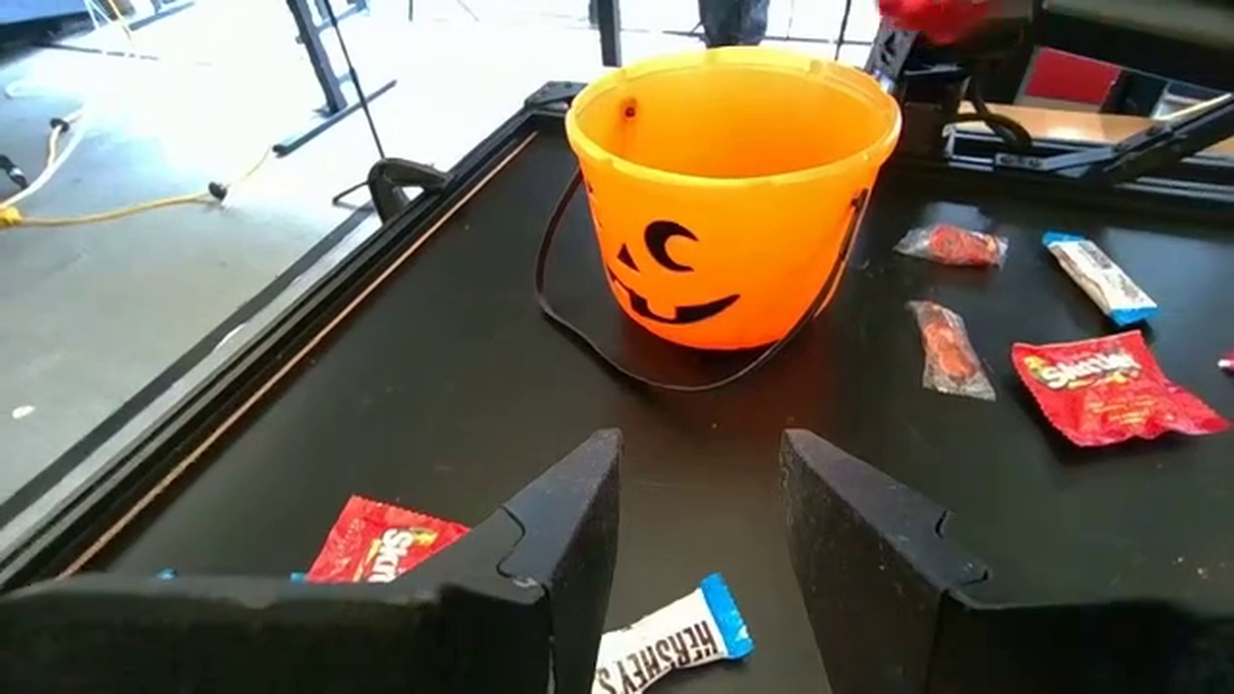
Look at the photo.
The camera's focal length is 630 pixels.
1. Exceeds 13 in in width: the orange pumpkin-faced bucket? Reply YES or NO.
NO.
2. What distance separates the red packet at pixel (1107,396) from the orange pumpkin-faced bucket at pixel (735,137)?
10.5 in.
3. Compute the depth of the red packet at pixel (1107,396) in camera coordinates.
13.3 in.
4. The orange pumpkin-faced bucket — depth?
16.6 in.
